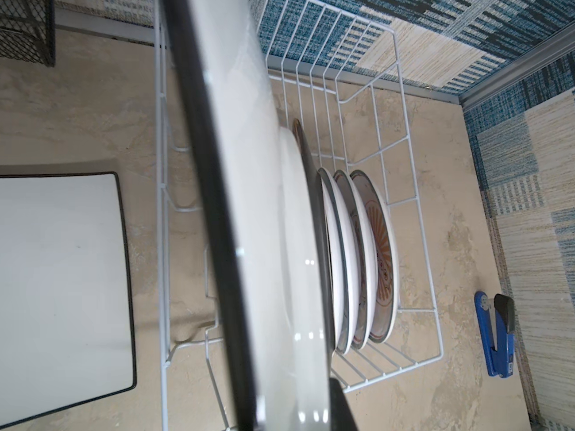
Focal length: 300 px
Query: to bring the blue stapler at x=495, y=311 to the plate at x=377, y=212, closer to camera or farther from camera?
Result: closer
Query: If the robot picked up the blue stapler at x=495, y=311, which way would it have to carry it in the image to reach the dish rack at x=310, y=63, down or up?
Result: up
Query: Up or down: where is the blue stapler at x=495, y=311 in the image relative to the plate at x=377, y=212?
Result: down
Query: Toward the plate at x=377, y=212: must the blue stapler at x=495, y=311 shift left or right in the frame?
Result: left
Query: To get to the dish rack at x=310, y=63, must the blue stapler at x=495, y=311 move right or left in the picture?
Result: left
